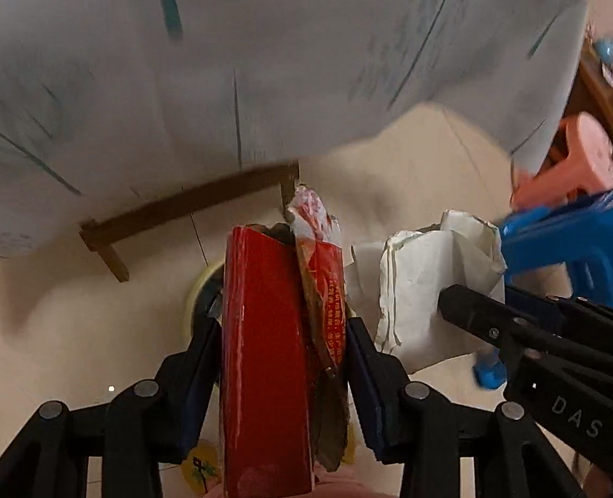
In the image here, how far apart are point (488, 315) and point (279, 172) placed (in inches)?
19.96

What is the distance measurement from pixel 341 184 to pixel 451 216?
2.091 ft

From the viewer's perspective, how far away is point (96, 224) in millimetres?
496

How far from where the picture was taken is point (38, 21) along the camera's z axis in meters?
0.061

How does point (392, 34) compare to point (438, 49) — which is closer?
point (392, 34)

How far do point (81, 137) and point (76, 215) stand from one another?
0.296 ft

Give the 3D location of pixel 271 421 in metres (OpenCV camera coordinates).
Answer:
(-0.008, 0.043, 0.074)

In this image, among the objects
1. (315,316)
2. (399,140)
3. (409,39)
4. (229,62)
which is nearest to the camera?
(315,316)

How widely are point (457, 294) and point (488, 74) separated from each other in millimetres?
233

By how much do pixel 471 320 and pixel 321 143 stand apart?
0.557 feet

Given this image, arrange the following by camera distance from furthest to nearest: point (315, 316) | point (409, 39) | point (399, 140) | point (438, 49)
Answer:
1. point (399, 140)
2. point (438, 49)
3. point (409, 39)
4. point (315, 316)

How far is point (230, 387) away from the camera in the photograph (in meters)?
0.074

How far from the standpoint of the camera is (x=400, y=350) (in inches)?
5.63

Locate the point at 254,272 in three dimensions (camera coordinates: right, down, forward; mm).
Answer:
(-14, 6, 88)

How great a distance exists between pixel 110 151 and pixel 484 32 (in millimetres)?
254

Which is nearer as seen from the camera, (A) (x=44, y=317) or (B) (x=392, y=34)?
(B) (x=392, y=34)

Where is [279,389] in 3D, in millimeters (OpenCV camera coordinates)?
(-6, 36, 79)

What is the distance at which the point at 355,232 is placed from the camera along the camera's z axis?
74.7cm

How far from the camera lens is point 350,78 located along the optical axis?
0.175m

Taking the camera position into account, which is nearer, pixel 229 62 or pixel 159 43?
pixel 159 43

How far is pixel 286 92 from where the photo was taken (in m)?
0.168

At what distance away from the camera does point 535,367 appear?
7.8 centimetres

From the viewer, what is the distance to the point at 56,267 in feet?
1.973
